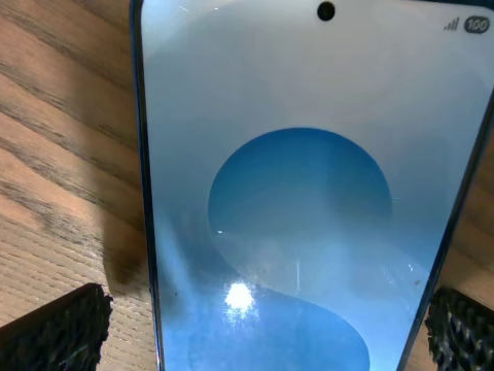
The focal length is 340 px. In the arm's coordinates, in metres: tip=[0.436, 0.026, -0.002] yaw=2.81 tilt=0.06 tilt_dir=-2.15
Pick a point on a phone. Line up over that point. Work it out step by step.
Phone: pixel (317, 103)
Spot straight below the gripper: (267, 304)
Gap right in the image ≈ 0.010 m
Gap up in the image ≈ 0.057 m
Image right, in the arm's axes = (cos(yaw), sin(yaw)) = (cos(2.81), sin(2.81)) = (-0.946, 0.326)
Image up, in the arm's axes = (-sin(yaw), cos(yaw)) = (-0.326, -0.946)
Move = gap right · image right + gap up · image up = 0.010 · (-0.946, 0.326) + 0.057 · (-0.326, -0.946) = (-0.028, -0.051) m
New position = tip + move = (0.436, 0.026) + (-0.028, -0.051) = (0.408, -0.025) m
Length of the move = √((-0.028)² + (-0.051)²) = 0.058 m
Lined up before moving (within 0.02 m)? 0.058 ≥ 0.02, so no
